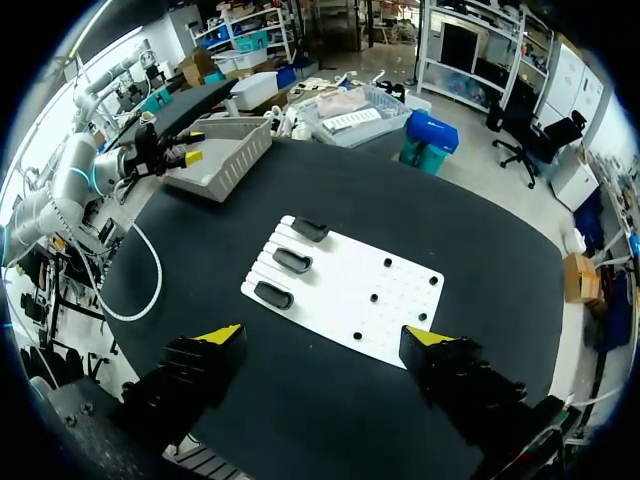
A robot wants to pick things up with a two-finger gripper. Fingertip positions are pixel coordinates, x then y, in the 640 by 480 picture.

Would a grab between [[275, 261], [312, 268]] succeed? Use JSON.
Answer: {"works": false, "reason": "finger_hits_object"}

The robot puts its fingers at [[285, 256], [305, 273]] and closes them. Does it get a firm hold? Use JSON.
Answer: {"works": false, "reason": "too_narrow"}

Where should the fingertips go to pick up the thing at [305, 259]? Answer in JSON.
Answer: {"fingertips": [[287, 277], [302, 252]]}

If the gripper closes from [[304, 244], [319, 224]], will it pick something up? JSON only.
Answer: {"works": true}

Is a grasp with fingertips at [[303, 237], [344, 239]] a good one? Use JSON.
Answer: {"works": false, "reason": "finger_hits_object"}

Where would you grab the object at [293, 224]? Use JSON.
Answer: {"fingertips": [[287, 233], [336, 231]]}

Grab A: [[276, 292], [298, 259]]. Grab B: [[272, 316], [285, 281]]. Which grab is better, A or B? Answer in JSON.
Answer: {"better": "B", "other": "finger_hits_object"}

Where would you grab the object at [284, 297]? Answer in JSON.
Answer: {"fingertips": [[269, 311], [284, 284]]}

